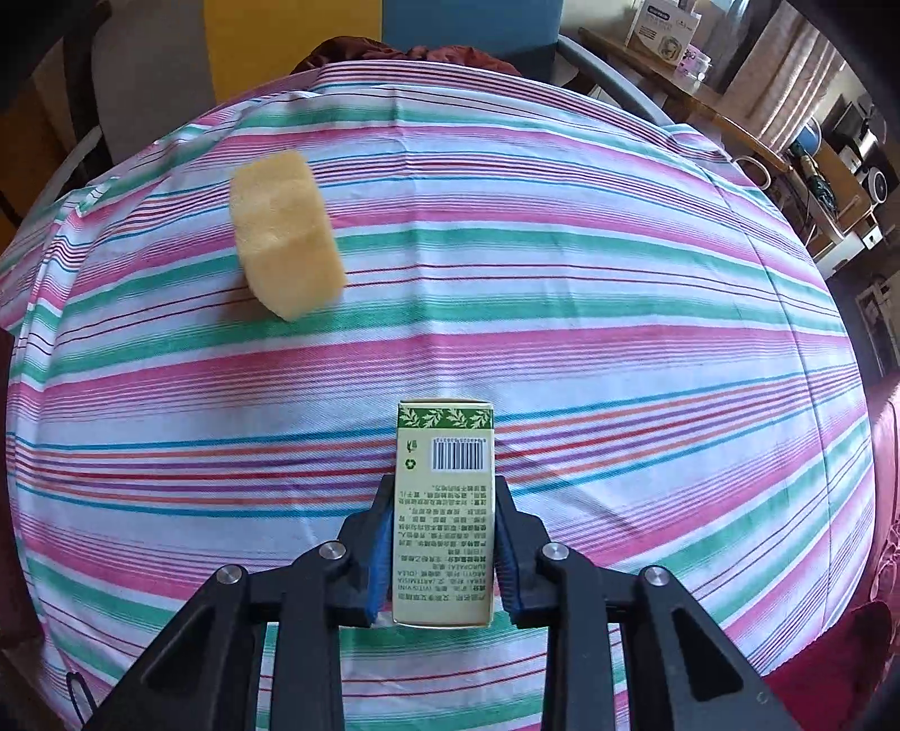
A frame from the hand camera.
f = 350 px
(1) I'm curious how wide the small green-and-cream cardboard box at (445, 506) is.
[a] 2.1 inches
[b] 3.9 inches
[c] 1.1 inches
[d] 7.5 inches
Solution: c
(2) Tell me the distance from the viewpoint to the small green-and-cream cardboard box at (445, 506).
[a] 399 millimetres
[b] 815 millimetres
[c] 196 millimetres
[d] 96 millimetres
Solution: d
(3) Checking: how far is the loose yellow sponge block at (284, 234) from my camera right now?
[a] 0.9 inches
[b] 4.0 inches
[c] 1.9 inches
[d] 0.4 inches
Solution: b
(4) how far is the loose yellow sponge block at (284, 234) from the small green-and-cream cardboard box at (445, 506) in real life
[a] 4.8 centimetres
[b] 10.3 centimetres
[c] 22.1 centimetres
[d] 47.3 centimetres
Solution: b
